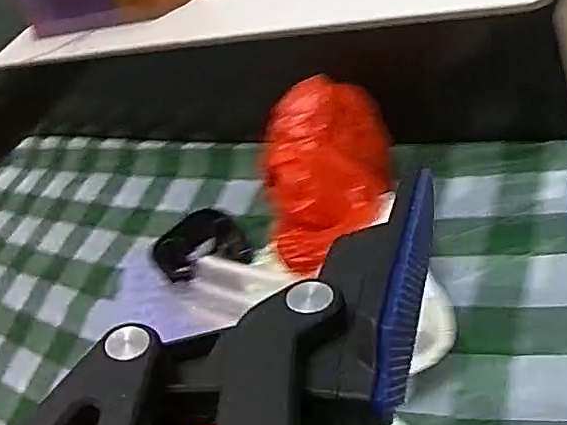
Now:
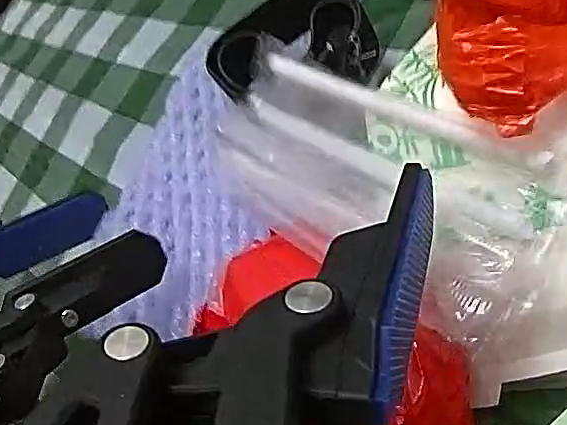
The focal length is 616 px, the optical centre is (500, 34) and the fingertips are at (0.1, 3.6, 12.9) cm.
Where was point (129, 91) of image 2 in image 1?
[87, 278]
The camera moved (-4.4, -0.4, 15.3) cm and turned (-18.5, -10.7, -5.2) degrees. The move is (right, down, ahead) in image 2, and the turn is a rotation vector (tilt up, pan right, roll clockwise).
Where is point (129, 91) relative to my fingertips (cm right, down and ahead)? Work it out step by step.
In image 1: (87, 278)
Lens distortion: too large to triangulate
Estimated depth ≈ 26.8 cm
Right of the camera ≈ -18.7 cm
Down from the camera ≈ 2.8 cm
From the fingertips = (right, down, depth) - fingertips = (-18.7, 2.8, 26.8) - (0.1, 3.6, 12.9) = (-18.8, -0.8, 13.9) cm
Between the fingers? no
